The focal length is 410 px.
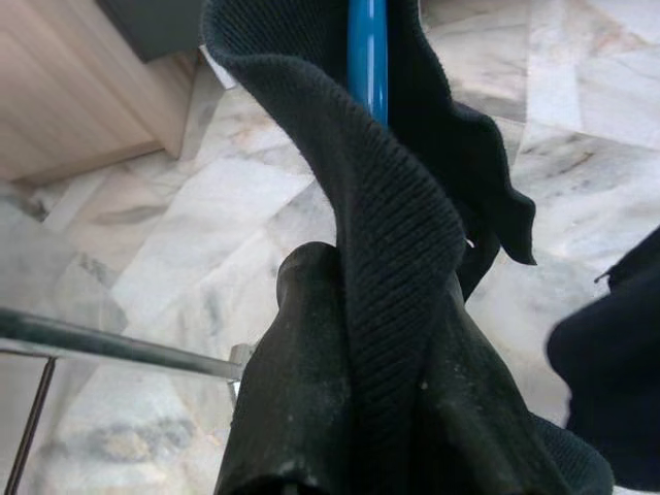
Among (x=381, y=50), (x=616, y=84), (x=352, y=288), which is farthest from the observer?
(x=616, y=84)

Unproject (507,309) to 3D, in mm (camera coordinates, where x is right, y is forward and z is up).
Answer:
(327, 769, -106)

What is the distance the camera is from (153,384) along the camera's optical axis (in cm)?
87.5

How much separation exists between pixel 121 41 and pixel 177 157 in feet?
1.034

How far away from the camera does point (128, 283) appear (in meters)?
1.019

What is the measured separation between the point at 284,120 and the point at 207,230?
3.284ft

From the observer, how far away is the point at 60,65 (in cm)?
89.2

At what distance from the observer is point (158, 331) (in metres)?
0.930

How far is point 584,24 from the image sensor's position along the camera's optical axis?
1.031m

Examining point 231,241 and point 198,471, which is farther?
point 231,241

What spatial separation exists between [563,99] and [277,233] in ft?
2.393

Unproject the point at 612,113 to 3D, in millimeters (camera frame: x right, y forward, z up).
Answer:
(614, 902, 305)

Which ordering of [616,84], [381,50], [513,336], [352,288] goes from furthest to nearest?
[616,84] > [513,336] > [381,50] > [352,288]

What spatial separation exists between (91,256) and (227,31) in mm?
1196

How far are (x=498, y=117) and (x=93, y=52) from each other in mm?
939

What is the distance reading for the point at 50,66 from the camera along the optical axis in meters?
0.894

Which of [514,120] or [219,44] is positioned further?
[514,120]

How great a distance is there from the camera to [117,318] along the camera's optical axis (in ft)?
3.214

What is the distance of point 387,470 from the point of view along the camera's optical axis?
57 mm

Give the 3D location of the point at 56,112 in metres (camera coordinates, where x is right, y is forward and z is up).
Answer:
(-0.676, 1.003, 0.343)

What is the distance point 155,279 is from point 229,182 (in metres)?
0.313

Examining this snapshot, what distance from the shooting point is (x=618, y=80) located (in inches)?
36.76

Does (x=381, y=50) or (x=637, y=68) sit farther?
(x=637, y=68)
